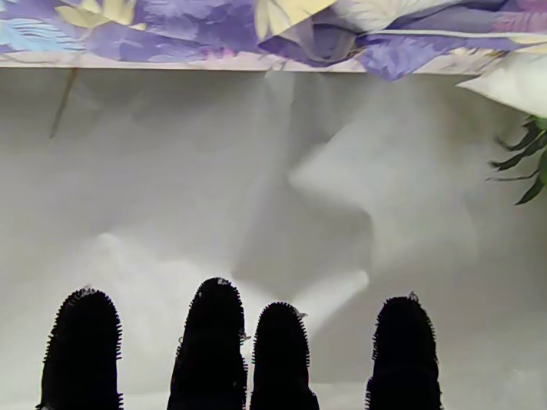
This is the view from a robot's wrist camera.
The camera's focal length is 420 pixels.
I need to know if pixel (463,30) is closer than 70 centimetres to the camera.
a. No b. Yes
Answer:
b.
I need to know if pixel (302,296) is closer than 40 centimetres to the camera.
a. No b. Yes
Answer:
a.
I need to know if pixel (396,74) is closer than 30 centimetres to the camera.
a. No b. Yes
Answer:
a.
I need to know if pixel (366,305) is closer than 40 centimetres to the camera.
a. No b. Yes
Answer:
a.
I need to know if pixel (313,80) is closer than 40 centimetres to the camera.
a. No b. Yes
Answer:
a.
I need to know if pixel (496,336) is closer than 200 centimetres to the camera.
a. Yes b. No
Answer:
a.
